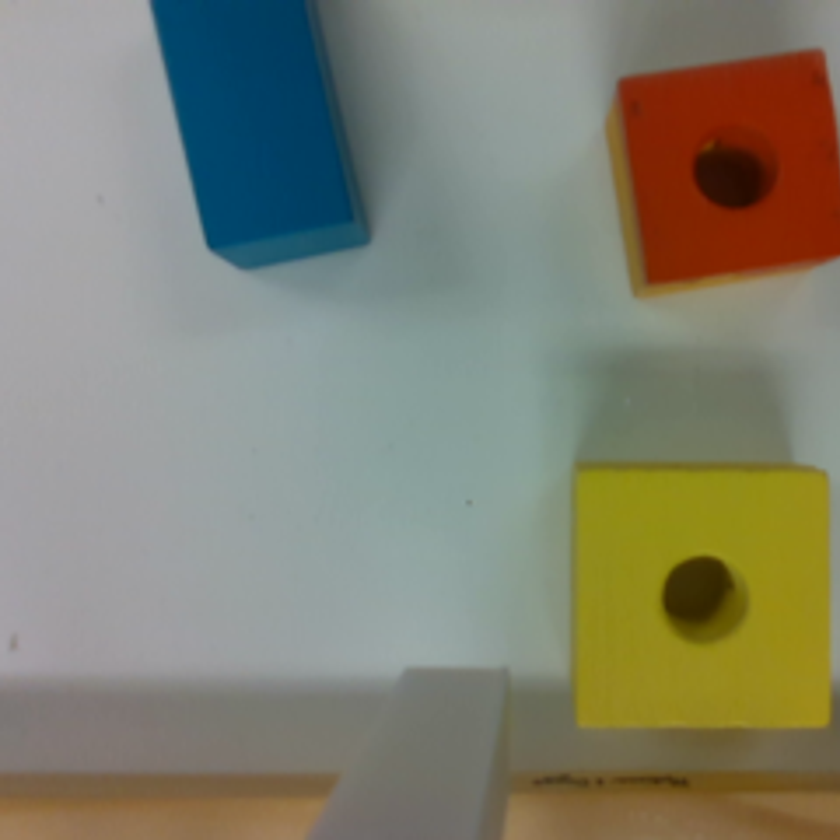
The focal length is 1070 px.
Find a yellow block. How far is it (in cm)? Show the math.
Pixel: (701, 561)
Edge pixels: (701, 467), (701, 726)
Apparent size = 726 - 467 = 259 px
Actual size ≈ 5.0 cm
Distance = focal length · actual size / apparent size = 1070 · 5.0 / 259 = 20.7 cm
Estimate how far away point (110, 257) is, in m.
0.23
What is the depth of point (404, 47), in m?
0.23
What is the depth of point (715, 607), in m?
0.23
